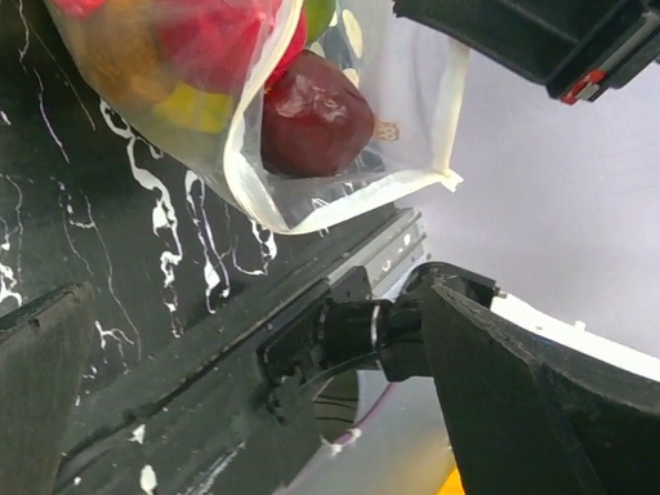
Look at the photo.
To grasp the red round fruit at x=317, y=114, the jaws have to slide right.
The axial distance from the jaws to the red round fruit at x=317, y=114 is 0.14 m.
